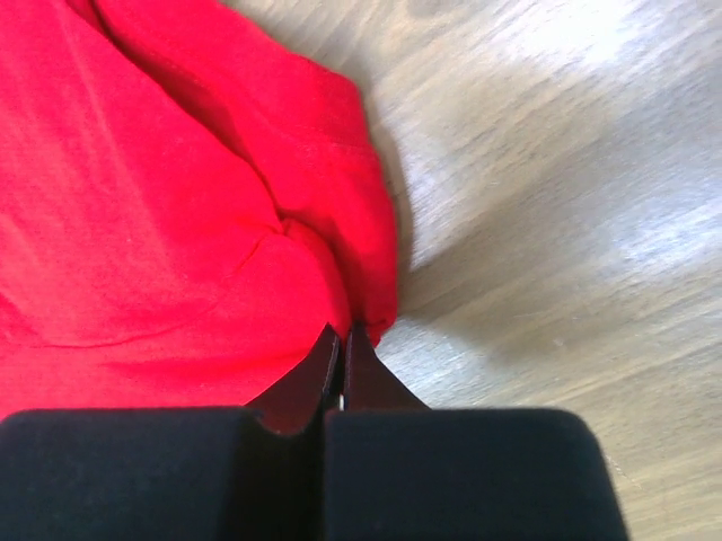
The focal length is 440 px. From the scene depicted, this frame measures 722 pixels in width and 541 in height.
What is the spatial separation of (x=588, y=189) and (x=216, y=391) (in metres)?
0.158

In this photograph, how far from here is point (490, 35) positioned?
0.389 ft

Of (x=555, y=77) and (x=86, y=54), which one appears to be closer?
(x=555, y=77)

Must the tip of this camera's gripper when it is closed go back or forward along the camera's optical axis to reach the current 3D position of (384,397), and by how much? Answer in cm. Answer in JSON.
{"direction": "back", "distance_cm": 6.5}

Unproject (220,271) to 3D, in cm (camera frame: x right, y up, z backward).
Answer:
(-5.3, 0.1, -16.3)

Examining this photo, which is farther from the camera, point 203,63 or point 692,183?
point 203,63

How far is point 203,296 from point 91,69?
8.7cm

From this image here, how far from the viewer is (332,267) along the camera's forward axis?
145 mm

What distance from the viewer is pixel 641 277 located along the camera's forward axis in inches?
4.91

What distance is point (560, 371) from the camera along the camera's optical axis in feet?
0.465

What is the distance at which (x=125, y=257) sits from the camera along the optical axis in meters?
0.177

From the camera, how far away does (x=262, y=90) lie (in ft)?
0.452

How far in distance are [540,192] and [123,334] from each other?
0.174 meters

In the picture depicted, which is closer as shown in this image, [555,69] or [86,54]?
[555,69]

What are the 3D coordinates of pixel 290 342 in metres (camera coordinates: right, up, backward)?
(-0.027, -0.026, -0.164)

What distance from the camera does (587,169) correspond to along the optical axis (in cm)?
12.1

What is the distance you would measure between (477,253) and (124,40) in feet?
0.444

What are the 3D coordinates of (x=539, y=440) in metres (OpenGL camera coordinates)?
(0.013, -0.012, -0.032)

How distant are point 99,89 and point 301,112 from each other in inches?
2.92

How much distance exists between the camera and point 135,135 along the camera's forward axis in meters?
0.152

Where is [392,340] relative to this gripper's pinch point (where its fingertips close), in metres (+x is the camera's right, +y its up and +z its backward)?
(0.016, -0.005, -0.010)

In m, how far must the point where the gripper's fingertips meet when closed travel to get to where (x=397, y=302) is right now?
0.020

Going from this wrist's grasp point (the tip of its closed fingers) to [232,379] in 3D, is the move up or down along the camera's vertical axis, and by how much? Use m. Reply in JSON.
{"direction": "down", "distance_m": 0.024}

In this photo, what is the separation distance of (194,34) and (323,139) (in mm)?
55

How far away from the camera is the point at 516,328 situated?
0.466ft
